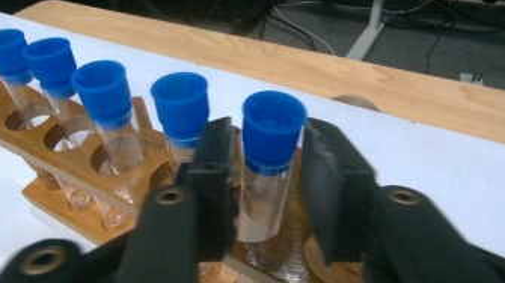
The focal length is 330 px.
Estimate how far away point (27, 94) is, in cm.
14.3
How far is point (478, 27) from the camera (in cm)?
150.7
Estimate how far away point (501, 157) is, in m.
0.22
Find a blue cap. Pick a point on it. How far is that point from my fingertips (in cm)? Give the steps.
Where the fingertips would meet: pixel (260, 148), depth ≈ 11.2 cm
Blue cap: pixel (98, 80), depth ≈ 10.5 cm
Forward = object depth - fingertip depth = 10.5 - 11.2 = -0.7 cm
Right of the fingertips ≈ -5.2 cm
Down from the fingertips ≈ -2.2 cm
Total distance = √(forward² + right² + down²) = √((-0.7)² + (-5.2)² + (-2.2)²) = 5.7 cm
